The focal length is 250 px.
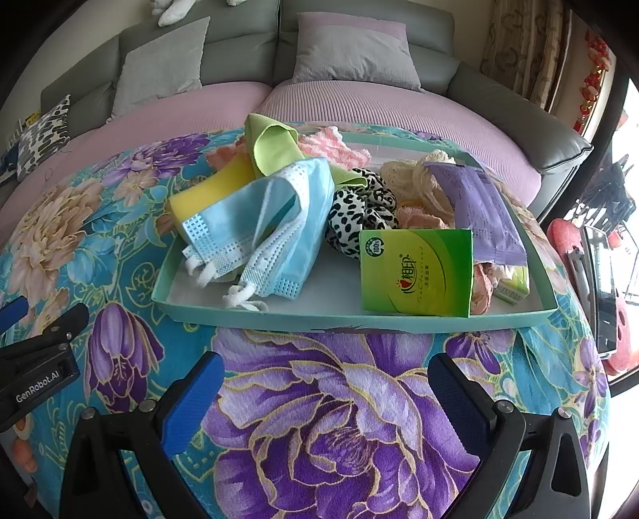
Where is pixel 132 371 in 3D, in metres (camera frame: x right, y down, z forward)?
(-0.137, 0.065, 0.128)

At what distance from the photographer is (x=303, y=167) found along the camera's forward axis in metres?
0.101

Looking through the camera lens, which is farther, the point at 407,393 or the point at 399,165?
the point at 399,165

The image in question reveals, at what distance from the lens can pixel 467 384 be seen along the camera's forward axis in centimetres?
7.6

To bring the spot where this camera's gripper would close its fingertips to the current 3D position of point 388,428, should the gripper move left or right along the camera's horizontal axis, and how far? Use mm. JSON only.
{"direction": "right", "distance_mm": 37}

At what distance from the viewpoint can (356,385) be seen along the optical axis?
5.38 inches

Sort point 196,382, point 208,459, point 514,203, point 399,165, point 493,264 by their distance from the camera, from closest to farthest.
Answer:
point 196,382, point 208,459, point 493,264, point 399,165, point 514,203

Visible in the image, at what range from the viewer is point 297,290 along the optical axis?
0.151 metres

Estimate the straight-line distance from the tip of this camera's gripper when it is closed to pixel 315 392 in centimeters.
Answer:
2.9

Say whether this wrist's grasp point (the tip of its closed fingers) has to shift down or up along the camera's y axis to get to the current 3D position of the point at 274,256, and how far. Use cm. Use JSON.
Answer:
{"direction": "up", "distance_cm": 5.1}

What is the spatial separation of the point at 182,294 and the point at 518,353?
260 millimetres

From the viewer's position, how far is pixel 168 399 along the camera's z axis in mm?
68

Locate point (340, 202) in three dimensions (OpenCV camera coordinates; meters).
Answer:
(0.010, -0.049, 0.145)

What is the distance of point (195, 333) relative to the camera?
0.148m

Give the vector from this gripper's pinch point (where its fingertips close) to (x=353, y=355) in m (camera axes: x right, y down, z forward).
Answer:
(0.017, 0.009, 0.018)

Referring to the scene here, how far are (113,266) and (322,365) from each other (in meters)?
0.213

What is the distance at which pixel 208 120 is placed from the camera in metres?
0.387

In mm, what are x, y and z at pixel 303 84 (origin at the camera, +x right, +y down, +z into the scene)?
(-57, -550, 521)

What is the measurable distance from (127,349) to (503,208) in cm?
30.4

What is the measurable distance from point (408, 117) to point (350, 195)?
1.386 feet

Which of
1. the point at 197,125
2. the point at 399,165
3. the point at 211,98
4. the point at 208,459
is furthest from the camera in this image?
the point at 211,98

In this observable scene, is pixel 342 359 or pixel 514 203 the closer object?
pixel 342 359

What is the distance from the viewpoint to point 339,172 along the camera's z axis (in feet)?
0.539

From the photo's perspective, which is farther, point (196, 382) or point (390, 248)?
point (390, 248)

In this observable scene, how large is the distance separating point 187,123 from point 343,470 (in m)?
0.588

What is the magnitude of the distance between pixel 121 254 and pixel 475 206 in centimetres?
30.4

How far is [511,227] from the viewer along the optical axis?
0.446ft
